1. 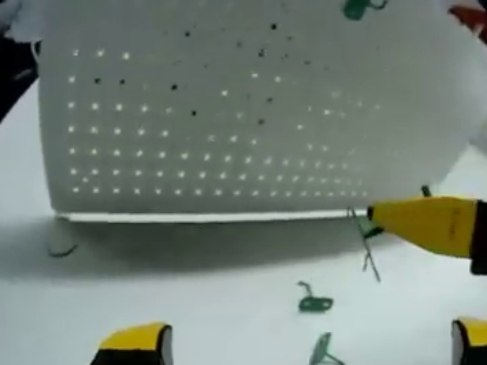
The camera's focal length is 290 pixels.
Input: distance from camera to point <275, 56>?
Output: The camera is 273 millimeters from point <275, 56>.
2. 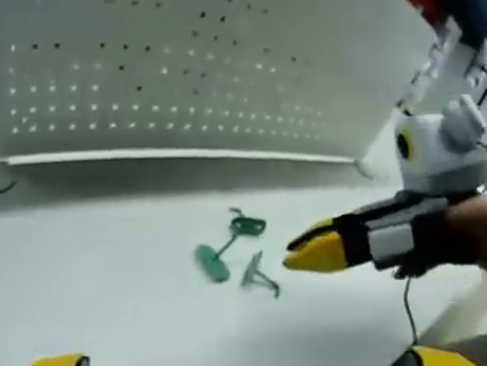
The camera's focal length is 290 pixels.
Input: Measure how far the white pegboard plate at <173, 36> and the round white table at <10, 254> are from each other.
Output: About 288 millimeters, straight-line.
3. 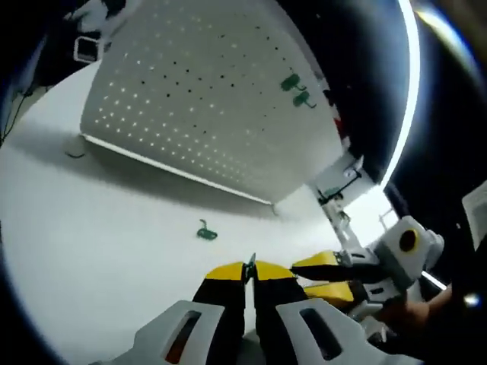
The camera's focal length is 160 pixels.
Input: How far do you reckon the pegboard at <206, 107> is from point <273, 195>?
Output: About 445 millimeters.
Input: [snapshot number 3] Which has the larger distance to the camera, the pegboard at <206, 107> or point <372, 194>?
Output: Probably point <372, 194>.
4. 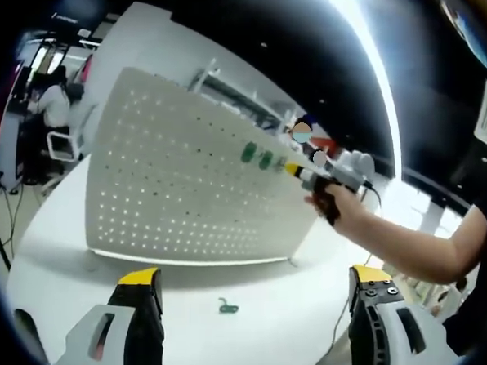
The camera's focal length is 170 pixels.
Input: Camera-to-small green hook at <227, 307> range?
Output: 298 millimeters, roughly.
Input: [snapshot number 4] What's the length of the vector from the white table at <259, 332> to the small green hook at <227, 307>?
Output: Somewhere around 92 millimeters.
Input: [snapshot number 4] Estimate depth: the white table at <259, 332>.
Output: Roughly 265 millimeters.
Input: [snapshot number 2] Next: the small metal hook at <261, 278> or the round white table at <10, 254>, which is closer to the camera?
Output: The round white table, I think.
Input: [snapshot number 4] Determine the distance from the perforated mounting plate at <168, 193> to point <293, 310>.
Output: Straight line: 433 millimeters.
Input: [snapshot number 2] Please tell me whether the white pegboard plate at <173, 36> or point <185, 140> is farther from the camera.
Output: Point <185, 140> is more distant.
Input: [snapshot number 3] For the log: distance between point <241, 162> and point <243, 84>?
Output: Just about 204 millimeters.
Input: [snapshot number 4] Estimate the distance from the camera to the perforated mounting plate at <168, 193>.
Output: 310 millimeters.
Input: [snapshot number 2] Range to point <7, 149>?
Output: Looks like 274 millimeters.
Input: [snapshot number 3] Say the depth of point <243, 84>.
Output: 241 millimeters from the camera.
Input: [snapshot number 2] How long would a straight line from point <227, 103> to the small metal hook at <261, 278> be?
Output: That's roughly 238 millimeters.
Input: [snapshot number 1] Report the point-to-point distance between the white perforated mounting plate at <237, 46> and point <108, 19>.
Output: Just about 126 millimeters.
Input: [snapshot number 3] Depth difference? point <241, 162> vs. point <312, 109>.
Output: I'd say 76 millimeters.
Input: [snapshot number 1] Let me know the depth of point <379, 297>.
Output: It's 353 millimeters away.
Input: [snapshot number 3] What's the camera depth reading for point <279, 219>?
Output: 660 millimeters from the camera.
